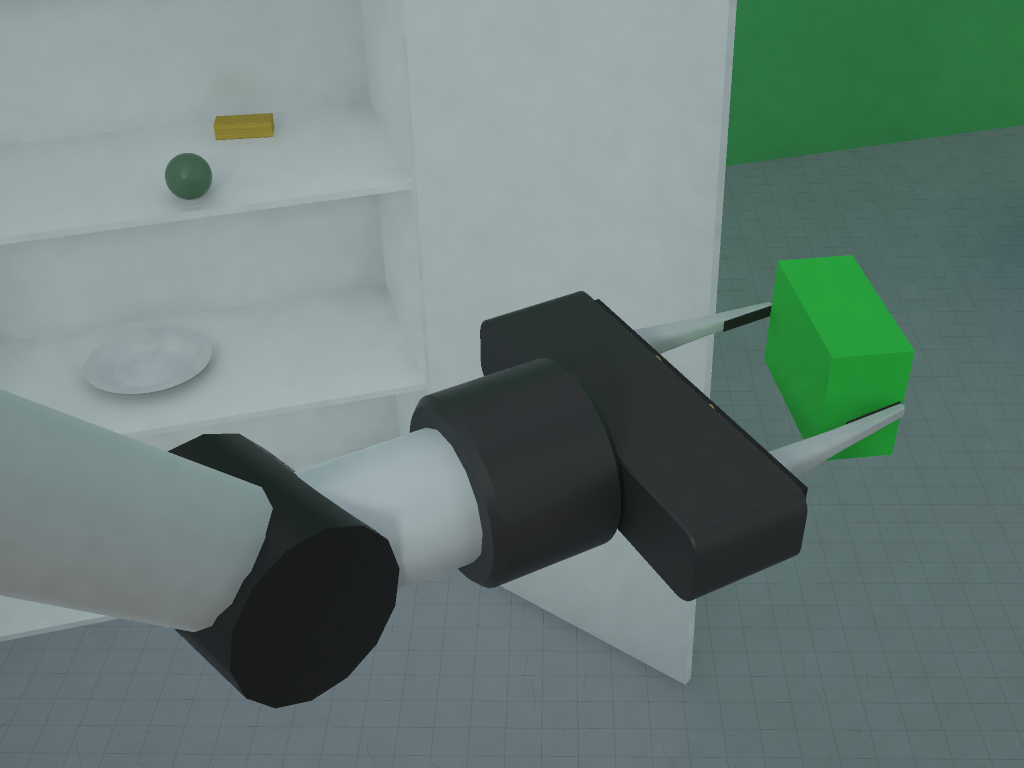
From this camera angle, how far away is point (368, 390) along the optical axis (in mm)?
1797

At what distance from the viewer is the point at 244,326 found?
6.405 ft

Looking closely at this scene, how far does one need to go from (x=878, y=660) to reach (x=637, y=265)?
68.7 cm

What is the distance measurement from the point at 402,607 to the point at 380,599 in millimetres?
1488

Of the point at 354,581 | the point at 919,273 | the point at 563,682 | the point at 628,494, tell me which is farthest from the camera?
the point at 919,273

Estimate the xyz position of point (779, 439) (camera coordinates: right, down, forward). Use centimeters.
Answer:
(44.9, 9.3, 220.7)

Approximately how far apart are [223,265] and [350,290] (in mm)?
198

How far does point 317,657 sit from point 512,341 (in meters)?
0.15

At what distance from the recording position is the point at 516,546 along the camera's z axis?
0.43 meters

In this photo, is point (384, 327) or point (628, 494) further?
point (384, 327)

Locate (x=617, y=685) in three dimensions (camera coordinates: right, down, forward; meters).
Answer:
(0.140, 0.400, 1.746)

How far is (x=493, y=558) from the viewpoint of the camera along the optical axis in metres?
0.43

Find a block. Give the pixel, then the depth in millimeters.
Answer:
(835, 350), 478 millimeters

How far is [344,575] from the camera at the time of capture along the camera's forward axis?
1.329ft

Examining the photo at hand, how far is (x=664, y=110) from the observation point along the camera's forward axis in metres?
1.35

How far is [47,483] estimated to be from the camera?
31.0cm

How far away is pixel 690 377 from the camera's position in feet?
4.89

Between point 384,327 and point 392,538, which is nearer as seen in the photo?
point 392,538
